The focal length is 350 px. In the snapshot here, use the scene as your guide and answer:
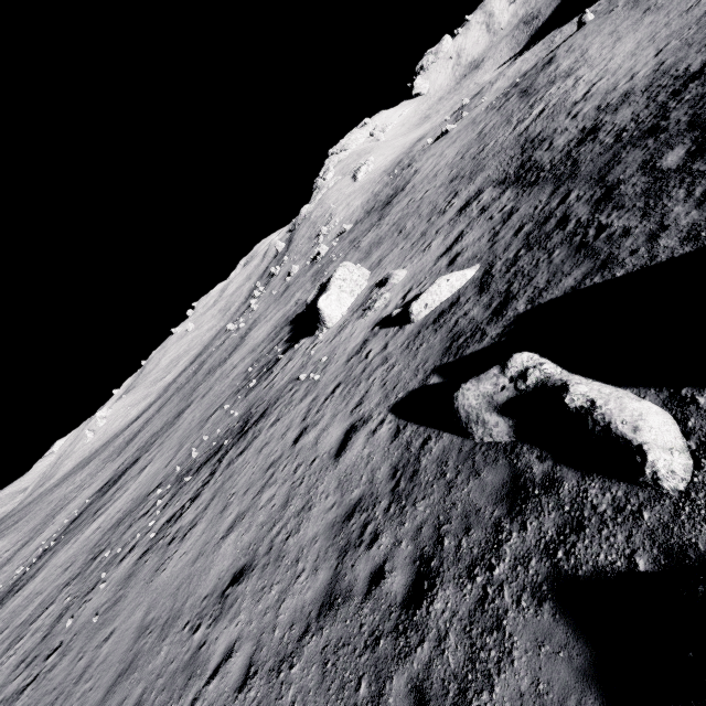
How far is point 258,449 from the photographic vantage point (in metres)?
15.1

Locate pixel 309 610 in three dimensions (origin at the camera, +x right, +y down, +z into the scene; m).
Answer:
(-0.85, 5.05, 6.92)

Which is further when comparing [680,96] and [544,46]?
[544,46]

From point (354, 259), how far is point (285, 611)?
32.7m

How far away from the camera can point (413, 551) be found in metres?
6.22

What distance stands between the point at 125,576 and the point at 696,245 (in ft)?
69.1

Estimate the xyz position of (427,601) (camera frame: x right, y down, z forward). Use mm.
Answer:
(1129, 3771, 5352)

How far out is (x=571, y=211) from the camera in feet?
37.3

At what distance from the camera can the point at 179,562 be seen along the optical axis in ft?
40.6

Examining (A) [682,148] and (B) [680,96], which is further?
(B) [680,96]

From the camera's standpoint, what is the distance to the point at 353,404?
1230 cm

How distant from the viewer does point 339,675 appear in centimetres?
549

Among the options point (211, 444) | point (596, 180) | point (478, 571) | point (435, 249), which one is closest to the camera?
point (478, 571)

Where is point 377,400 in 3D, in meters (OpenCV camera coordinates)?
(0.80, 1.54, 11.33)

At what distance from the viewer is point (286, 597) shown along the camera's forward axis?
25.0 feet

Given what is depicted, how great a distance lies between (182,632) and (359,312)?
50.1 ft

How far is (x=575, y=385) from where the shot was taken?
18.6 ft

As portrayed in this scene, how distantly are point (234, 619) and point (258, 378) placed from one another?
18.0m

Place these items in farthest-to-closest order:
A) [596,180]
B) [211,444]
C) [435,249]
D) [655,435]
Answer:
[211,444], [435,249], [596,180], [655,435]

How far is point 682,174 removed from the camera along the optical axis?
857 cm

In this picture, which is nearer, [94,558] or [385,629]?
[385,629]

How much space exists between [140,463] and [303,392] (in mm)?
23658

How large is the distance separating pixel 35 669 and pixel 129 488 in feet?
46.6
